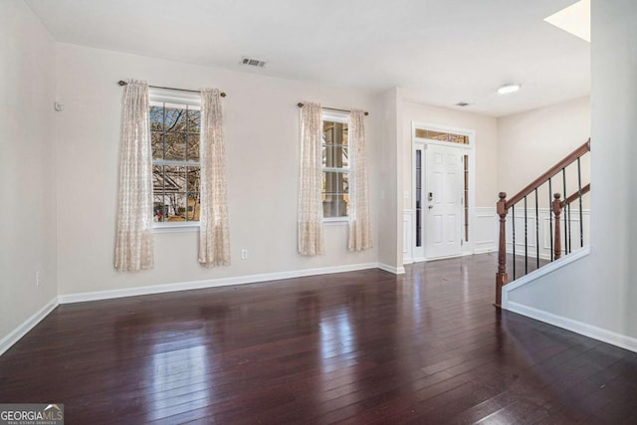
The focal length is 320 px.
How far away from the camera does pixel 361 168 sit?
4.91m

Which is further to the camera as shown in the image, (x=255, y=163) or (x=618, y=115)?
(x=255, y=163)

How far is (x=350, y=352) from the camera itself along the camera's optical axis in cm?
231

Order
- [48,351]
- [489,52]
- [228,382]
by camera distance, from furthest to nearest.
[489,52] > [48,351] > [228,382]

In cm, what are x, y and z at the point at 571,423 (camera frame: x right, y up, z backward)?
(125, -104, -157)

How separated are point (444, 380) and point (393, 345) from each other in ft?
1.68

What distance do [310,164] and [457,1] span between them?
2522 mm

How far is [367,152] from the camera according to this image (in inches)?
199

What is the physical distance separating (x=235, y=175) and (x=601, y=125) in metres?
3.71

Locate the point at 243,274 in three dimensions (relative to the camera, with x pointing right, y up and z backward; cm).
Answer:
(-101, -83, -426)

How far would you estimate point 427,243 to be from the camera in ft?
18.9

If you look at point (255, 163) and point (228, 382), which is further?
point (255, 163)

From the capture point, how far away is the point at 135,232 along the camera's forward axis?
11.9 feet

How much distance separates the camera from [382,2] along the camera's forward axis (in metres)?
2.71

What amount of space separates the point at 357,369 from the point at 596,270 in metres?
2.06

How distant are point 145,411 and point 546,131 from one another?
6.97 metres

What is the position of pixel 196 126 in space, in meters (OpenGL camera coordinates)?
(-1.57, 1.10, -4.09)

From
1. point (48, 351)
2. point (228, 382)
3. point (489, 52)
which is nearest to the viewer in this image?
point (228, 382)

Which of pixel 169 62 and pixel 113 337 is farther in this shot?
pixel 169 62

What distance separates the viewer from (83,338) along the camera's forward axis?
101 inches

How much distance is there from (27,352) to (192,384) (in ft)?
4.69

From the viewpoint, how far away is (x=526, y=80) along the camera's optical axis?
4.48m

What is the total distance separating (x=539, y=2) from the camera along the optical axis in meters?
2.69
